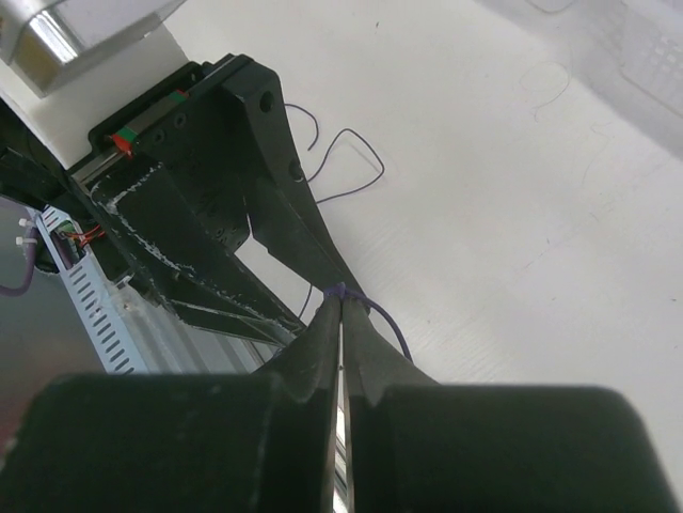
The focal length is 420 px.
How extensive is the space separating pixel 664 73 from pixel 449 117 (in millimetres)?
168

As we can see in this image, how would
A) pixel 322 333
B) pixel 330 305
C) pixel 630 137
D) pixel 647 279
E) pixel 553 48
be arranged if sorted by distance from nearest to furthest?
pixel 322 333 < pixel 330 305 < pixel 647 279 < pixel 630 137 < pixel 553 48

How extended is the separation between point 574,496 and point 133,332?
17.26 inches

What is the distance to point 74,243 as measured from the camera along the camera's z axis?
0.46 metres

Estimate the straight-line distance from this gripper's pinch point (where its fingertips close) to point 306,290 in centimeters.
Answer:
23.7

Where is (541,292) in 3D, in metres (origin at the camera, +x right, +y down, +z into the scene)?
(0.163, 0.025, 0.340)

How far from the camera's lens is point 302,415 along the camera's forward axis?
4.4cm

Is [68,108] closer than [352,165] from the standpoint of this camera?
Yes

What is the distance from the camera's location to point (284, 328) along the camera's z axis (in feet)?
0.60

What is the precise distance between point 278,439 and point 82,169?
12.6 cm

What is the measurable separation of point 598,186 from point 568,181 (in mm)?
24

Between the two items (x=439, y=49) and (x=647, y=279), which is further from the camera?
(x=439, y=49)

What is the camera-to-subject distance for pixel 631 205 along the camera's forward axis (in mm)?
345

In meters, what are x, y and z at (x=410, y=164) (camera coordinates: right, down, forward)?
(0.064, -0.093, 0.396)

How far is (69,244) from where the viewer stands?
1.494 ft

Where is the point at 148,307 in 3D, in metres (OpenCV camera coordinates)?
(-0.191, 0.044, 0.408)

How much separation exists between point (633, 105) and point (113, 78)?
1.366 ft

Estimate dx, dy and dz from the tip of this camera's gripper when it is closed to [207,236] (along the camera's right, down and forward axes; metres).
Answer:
(-0.048, -0.027, 0.004)

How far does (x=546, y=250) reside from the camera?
34.9cm

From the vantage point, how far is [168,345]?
393mm

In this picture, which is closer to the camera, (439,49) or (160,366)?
(160,366)

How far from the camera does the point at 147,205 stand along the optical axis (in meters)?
0.13

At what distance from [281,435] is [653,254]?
38.9 centimetres

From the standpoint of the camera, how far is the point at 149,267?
15.1cm

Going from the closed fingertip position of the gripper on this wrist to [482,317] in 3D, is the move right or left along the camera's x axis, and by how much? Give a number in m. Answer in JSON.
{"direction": "right", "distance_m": 0.117}

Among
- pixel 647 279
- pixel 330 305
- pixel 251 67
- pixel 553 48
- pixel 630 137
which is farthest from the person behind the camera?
pixel 553 48

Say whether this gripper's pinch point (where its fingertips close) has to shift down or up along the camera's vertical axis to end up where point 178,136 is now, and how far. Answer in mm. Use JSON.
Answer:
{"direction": "up", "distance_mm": 62}
